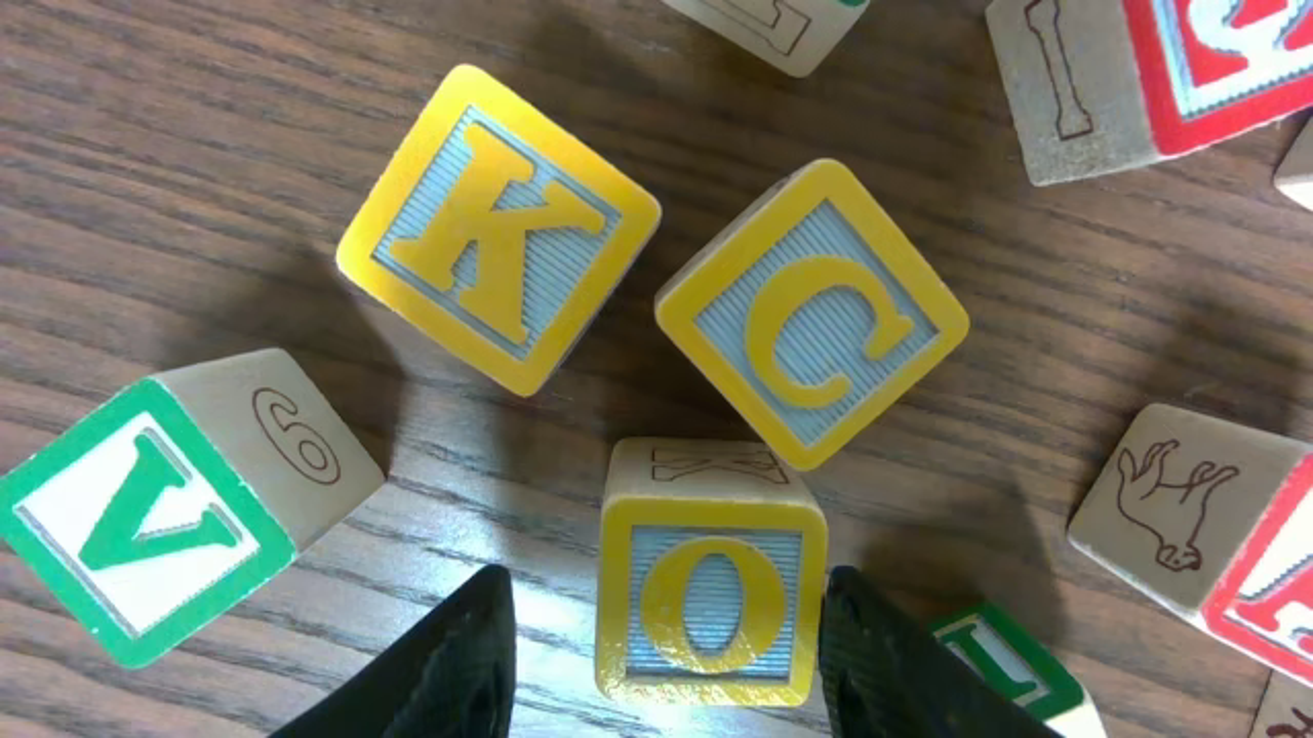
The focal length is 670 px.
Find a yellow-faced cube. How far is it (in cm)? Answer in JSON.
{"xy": [712, 521], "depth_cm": 8.8}
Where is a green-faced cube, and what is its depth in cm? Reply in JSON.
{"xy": [981, 634], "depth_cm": 11.3}
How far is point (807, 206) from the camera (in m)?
0.08
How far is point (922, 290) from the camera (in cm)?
8.3
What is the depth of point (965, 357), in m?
0.12
